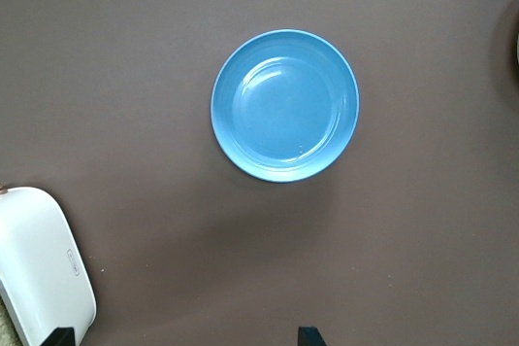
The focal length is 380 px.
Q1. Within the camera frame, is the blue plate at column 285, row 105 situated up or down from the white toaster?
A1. up

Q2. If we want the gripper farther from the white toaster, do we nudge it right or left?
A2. right

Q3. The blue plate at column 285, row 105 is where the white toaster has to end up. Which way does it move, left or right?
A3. right

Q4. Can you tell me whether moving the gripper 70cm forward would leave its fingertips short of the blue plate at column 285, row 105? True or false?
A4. false

